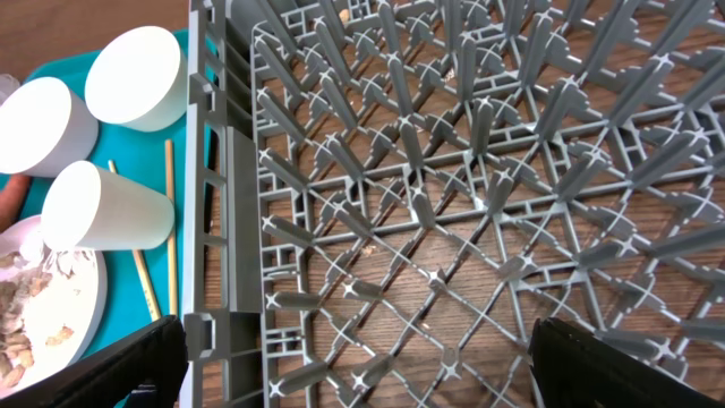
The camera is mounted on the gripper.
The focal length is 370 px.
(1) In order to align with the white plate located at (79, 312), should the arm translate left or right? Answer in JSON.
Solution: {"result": "left"}
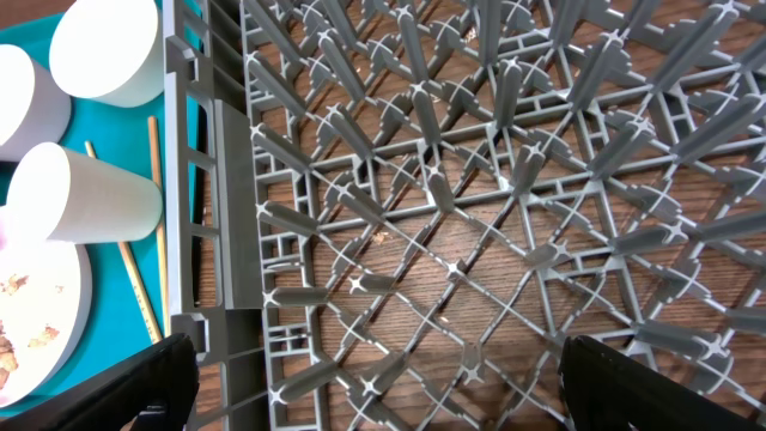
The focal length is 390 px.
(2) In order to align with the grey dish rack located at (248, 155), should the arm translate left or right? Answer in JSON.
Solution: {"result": "left"}
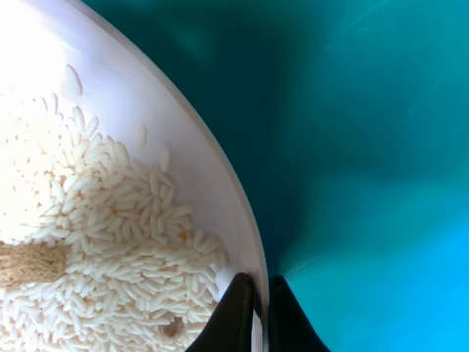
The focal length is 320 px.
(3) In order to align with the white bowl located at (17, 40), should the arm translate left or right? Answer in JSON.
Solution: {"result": "left"}
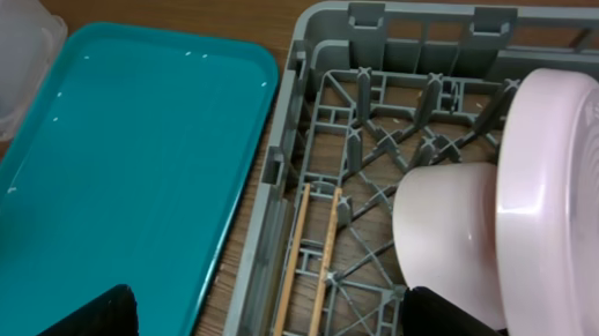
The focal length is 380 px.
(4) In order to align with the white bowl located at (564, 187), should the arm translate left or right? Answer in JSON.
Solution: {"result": "right"}
